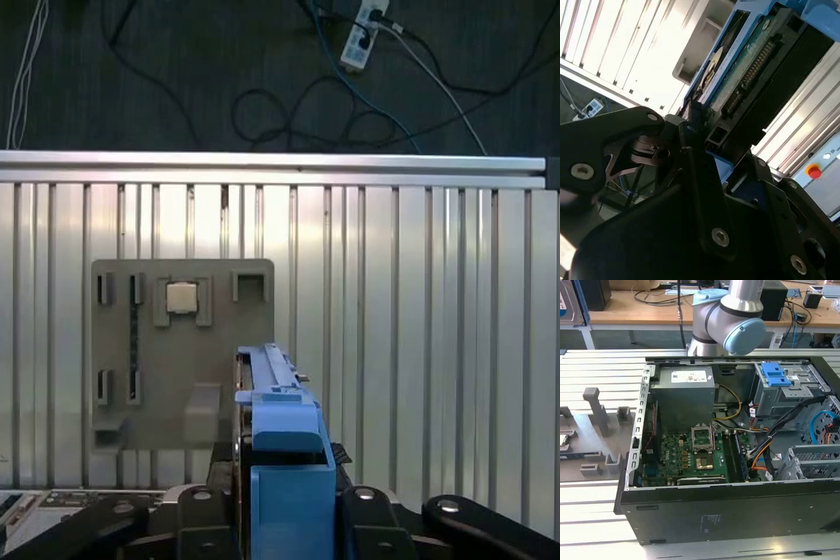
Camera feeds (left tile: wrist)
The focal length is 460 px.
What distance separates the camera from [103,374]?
0.495m

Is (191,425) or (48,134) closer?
(191,425)

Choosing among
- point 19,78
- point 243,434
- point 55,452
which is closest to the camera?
point 243,434

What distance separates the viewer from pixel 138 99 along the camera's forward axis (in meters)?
1.359

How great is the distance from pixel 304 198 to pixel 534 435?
39.5cm

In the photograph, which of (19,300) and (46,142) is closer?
(19,300)

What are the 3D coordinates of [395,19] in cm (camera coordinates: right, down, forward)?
(35.1, -79.3, 143.3)

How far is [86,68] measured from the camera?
1346 millimetres

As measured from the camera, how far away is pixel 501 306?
566 mm

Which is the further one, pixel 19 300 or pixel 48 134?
pixel 48 134

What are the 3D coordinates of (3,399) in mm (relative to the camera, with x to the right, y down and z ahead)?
(-319, 139, 508)

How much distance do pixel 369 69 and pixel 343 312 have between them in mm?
1121

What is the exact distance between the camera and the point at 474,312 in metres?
0.562

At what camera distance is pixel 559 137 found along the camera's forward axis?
147.1cm

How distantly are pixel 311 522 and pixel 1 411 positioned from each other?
1.696 feet

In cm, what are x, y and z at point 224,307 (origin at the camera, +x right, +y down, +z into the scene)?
(-6.3, 3.1, 52.4)

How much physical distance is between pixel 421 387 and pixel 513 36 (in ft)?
4.509

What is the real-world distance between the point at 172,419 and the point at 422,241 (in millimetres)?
358

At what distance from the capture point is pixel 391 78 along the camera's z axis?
142.8cm

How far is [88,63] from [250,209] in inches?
44.32

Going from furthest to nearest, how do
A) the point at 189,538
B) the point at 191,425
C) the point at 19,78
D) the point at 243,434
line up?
the point at 19,78
the point at 191,425
the point at 243,434
the point at 189,538

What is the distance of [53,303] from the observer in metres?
0.515

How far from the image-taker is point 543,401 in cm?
56.8
